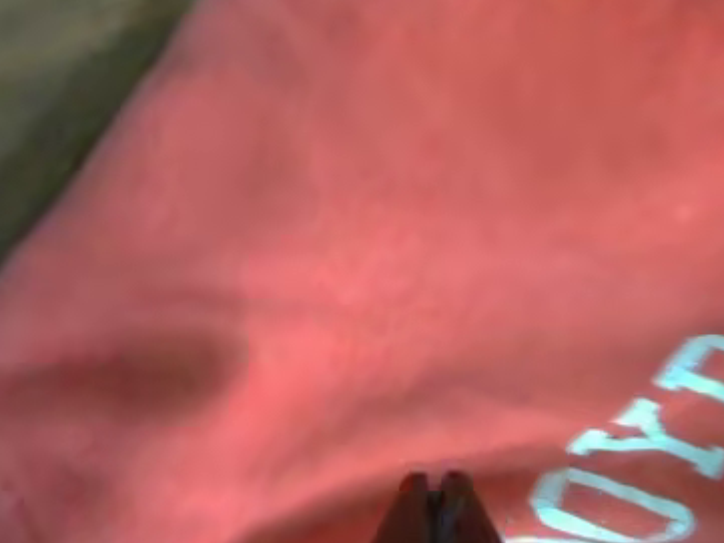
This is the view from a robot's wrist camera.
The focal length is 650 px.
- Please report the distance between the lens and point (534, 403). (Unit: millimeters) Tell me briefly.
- Relative to the camera, point (534, 403) sits at a depth of 164 mm.
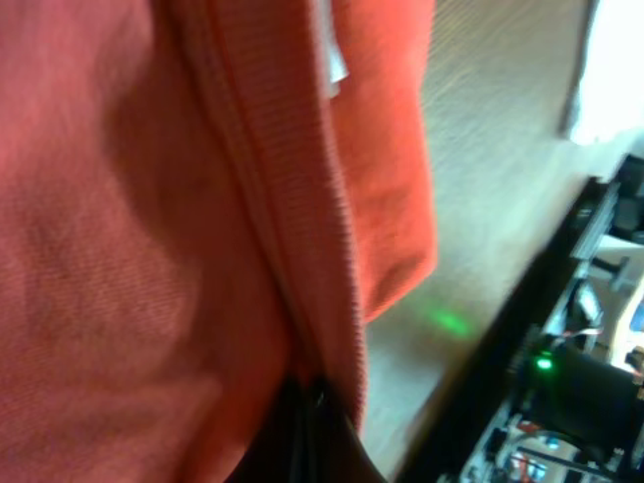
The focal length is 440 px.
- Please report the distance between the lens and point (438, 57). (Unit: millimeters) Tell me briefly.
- Relative to the camera, point (438, 57) sits at a depth of 163 mm.
